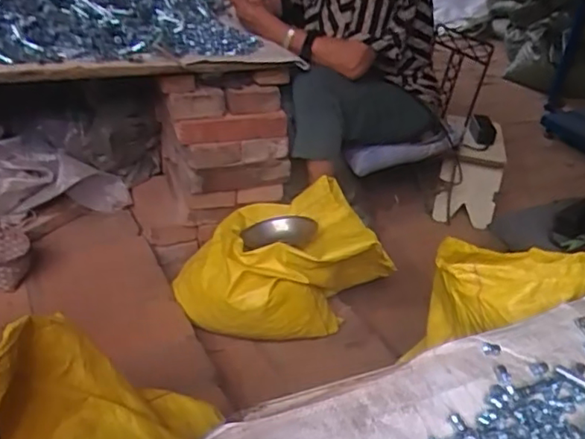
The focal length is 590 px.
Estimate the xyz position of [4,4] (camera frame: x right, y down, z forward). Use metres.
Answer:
(-0.573, -0.428, 1.180)

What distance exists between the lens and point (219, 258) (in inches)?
48.45

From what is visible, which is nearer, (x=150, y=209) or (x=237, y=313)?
(x=237, y=313)

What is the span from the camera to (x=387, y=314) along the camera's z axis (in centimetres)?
158.8

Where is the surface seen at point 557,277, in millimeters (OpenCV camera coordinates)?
(322, 71, 707)

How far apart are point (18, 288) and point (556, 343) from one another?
1.095 metres

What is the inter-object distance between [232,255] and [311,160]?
0.378 meters

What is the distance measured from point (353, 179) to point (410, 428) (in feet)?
3.984

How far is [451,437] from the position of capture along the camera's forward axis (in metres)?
0.457

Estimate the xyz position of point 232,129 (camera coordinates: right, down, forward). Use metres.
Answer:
(-0.135, -0.204, 1.332)

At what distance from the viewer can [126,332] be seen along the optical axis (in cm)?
123.2

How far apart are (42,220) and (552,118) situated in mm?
2218

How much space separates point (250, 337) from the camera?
4.185 ft

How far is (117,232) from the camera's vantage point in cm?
151.9

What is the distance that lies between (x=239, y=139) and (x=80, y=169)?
0.396 metres

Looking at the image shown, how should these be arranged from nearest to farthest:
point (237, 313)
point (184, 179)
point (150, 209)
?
1. point (237, 313)
2. point (184, 179)
3. point (150, 209)

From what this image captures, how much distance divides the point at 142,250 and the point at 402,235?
80.3cm

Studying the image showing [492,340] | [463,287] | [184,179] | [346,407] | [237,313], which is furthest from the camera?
[184,179]

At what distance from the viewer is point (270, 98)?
52.81 inches

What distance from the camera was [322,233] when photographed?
1.301 m

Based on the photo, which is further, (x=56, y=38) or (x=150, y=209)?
(x=150, y=209)

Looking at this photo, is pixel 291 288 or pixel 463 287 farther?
pixel 291 288

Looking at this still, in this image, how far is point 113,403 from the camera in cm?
62.9
